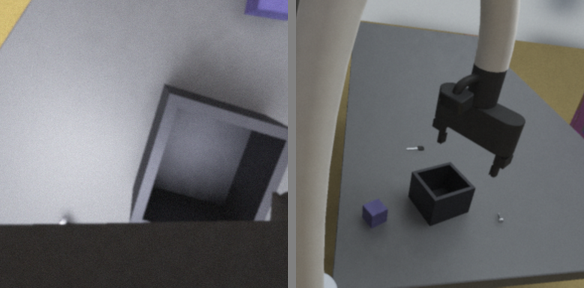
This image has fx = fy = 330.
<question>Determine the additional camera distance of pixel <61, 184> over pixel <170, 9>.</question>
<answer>1.7 inches</answer>
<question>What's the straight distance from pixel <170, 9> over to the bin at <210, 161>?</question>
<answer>5.4 inches</answer>
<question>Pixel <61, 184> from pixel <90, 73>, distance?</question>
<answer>4.2 inches</answer>
